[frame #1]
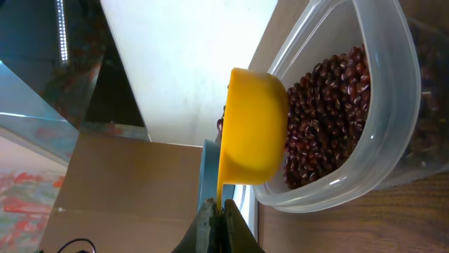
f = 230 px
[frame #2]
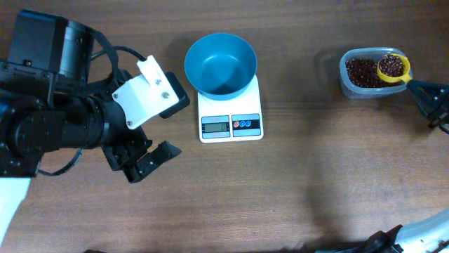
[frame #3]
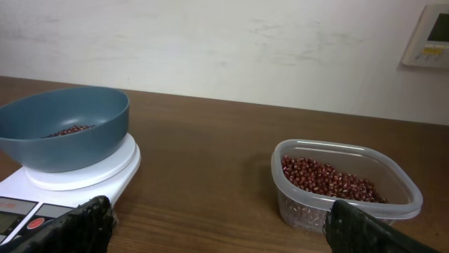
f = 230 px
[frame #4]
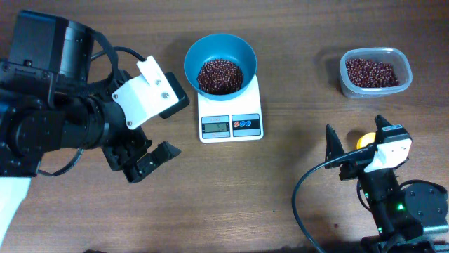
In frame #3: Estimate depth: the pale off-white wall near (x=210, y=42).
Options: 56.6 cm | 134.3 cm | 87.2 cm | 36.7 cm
56.6 cm
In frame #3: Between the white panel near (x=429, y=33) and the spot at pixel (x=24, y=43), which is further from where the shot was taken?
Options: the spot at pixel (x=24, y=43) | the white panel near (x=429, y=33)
the spot at pixel (x=24, y=43)
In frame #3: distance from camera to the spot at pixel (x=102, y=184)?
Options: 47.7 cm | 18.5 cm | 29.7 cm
29.7 cm
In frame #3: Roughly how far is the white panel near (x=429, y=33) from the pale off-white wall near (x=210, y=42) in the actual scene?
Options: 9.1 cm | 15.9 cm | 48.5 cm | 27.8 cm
48.5 cm
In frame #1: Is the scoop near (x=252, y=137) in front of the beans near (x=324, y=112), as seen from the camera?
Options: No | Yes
Yes
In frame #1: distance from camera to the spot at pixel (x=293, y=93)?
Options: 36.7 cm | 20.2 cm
20.2 cm
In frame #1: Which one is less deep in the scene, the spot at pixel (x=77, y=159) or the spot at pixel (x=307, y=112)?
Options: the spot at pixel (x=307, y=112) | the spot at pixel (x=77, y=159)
the spot at pixel (x=307, y=112)
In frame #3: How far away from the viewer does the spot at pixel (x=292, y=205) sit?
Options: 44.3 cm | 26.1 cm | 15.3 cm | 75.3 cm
26.1 cm
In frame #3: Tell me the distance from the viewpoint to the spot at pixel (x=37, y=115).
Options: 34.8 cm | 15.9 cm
34.8 cm
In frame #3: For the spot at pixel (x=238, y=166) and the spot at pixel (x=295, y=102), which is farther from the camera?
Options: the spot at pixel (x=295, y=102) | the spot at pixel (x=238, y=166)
the spot at pixel (x=295, y=102)
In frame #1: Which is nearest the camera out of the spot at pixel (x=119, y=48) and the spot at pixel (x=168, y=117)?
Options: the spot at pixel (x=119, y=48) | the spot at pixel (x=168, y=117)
the spot at pixel (x=119, y=48)
